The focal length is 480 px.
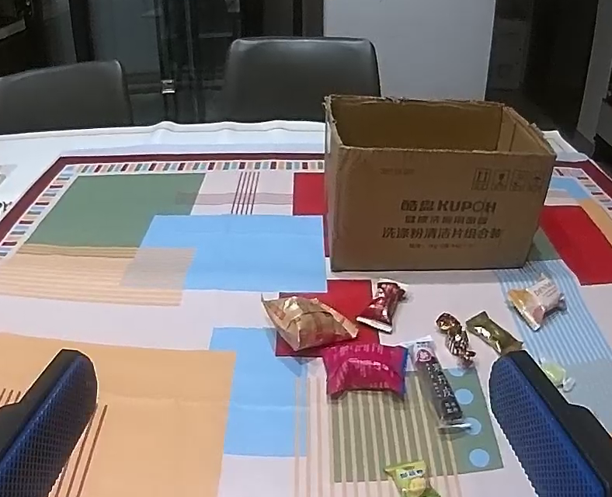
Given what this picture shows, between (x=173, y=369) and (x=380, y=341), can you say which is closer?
(x=173, y=369)

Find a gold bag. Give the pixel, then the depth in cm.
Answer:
[308, 321], 40.9 cm

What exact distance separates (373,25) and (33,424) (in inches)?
62.66

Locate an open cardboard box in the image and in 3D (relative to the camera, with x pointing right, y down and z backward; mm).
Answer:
(439,195), at (132, -52, -460)

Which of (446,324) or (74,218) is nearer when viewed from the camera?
(446,324)

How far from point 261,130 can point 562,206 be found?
0.54 metres

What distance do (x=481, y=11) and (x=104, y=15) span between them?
1.36 metres

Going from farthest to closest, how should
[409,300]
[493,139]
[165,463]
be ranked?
1. [493,139]
2. [409,300]
3. [165,463]

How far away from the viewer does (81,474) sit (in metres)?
0.31

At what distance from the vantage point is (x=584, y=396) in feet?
1.22

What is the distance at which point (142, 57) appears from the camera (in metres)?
1.63

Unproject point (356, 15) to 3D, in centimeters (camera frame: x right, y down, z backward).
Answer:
(16.8, -75.8, -142.3)

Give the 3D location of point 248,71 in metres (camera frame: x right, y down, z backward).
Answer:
(-0.137, -0.427, -1.091)

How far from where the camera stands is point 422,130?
568 millimetres

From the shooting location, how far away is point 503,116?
54.9 centimetres

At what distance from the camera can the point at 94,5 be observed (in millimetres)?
1492

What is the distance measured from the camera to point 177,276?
51.1 centimetres

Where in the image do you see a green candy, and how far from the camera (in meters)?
(412,487), 0.304 meters

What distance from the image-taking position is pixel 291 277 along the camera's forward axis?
0.51m

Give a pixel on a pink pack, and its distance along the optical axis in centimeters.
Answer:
[365,368], 37.9 centimeters

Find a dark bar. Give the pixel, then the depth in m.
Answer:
(443, 390), 0.372 m

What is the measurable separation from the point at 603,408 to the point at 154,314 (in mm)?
443

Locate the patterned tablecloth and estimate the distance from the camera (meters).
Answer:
(113, 421), 0.356 meters
